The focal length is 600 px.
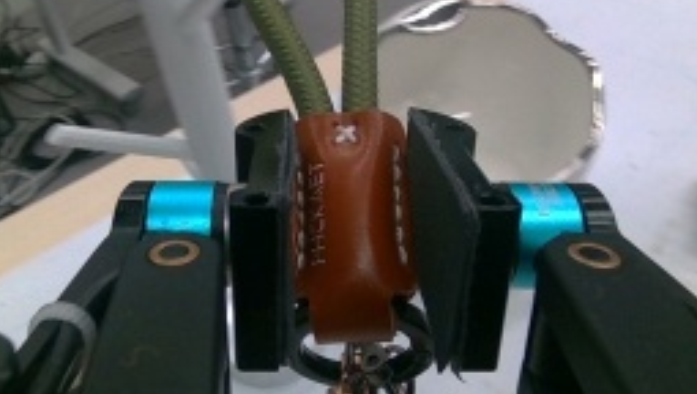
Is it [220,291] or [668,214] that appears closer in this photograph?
[220,291]

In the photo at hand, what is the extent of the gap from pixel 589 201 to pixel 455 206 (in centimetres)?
2.1

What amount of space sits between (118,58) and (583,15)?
59.63 inches

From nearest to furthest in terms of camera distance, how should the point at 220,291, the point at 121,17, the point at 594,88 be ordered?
the point at 220,291 < the point at 594,88 < the point at 121,17

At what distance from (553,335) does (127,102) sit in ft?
5.05

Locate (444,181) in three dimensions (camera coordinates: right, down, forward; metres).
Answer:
(0.014, -0.002, 0.088)

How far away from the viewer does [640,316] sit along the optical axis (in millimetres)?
65

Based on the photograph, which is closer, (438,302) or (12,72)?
(438,302)

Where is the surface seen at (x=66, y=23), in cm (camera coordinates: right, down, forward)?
(-96.6, -59.4, 192.3)

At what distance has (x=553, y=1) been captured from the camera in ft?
1.84

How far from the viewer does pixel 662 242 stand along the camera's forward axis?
34.9 cm

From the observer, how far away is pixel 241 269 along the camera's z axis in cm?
8.0

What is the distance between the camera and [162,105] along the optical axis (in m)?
1.53

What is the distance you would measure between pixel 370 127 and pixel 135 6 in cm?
211.1

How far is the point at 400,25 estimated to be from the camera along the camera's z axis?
318 millimetres

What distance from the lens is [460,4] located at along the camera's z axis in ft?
1.06

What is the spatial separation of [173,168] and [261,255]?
0.36 meters

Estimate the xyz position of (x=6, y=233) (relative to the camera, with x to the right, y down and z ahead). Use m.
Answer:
(-0.240, 0.026, 0.398)

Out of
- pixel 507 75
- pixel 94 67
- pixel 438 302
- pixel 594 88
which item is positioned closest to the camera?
pixel 438 302

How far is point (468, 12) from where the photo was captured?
0.33 meters

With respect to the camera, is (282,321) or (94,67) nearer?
(282,321)

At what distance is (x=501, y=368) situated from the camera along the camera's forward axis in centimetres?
29.9

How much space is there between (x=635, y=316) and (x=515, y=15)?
29.4 cm
